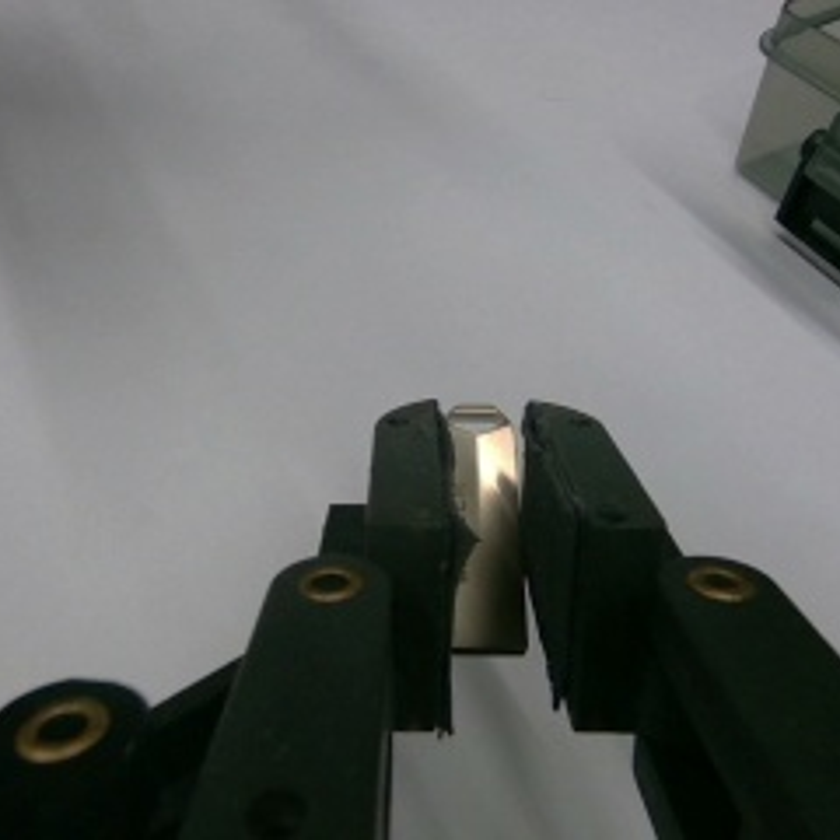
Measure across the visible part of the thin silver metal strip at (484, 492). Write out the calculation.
Physical span ≈ 3.1 cm
Endpoints: (482, 406), (490, 651)
Span in the image = √((490 - 482)² + (651 - 406)²) = 245 px
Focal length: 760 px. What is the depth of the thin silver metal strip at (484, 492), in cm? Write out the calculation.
Distance = focal length · physical span / span in the image = 760 · 3.1 / 245 = 9.6 cm
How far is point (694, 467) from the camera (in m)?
0.144
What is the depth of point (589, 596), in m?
0.072
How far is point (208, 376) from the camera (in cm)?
16.1
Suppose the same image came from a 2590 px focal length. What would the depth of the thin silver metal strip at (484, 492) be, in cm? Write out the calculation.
Distance = focal length · physical span / span in the image = 2590 · 3.1 / 245 = 32.8 cm
